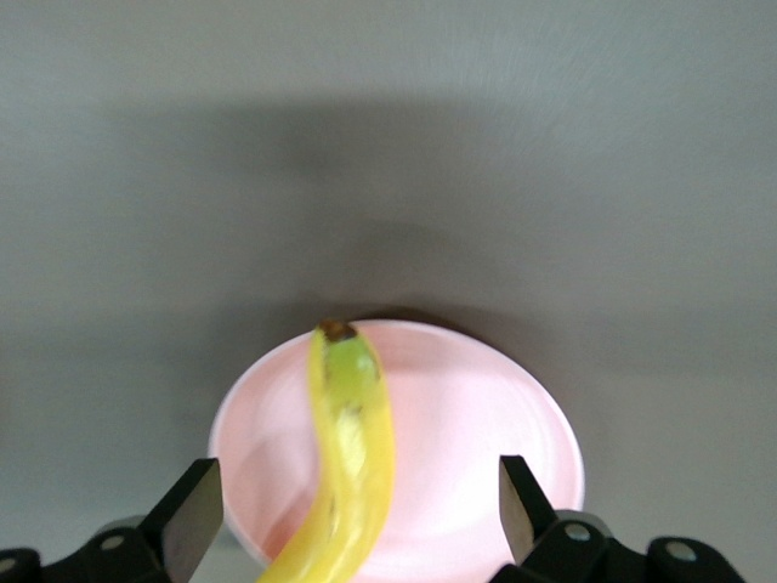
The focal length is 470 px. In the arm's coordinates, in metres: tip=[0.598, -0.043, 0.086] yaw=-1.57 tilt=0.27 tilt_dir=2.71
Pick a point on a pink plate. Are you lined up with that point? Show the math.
Pink plate: pixel (468, 406)
Going straight down, the gripper lands at: (375, 402)
Error right in the image ≈ 0.042 m
Error up in the image ≈ -0.026 m
Image right, in the arm's axes = (cos(yaw), sin(yaw)) = (cos(-1.57), sin(-1.57)) = (0.001, -1.000)
Image up, in the arm's axes = (-sin(yaw), cos(yaw)) = (1.000, 0.001)
Move = error right × image right + error up × image up = 0.042 × (0.001, -1.000) + (-0.026) × (1.000, 0.001) = (-0.026, -0.042) m
Target = tip + move = (0.598, -0.043) + (-0.026, -0.042) = (0.572, -0.085) m
Distance to move = √((-0.026)² + (-0.042)²) = 0.049 m
Lined up (within 0.02 m)? 0.049 ≥ 0.02, so no
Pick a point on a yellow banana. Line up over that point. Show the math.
Yellow banana: pixel (335, 537)
Going straight down, the gripper lands at: (375, 402)
Error right in the image ≈ -0.021 m
Error up in the image ≈ -0.076 m
Image right, in the arm's axes = (cos(yaw), sin(yaw)) = (cos(-1.57), sin(-1.57)) = (0.001, -1.000)
Image up, in the arm's axes = (-sin(yaw), cos(yaw)) = (1.000, 0.001)
Move = error right × image right + error up × image up = -0.021 × (0.001, -1.000) + (-0.076) × (1.000, 0.001) = (-0.076, 0.021) m
Target = tip + move = (0.598, -0.043) + (-0.076, 0.021) = (0.522, -0.022) m
Distance to move = √((-0.076)² + 0.021²) = 0.079 m
Lined up to begin with (within 0.02 m)? 0.079 ≥ 0.02, so no
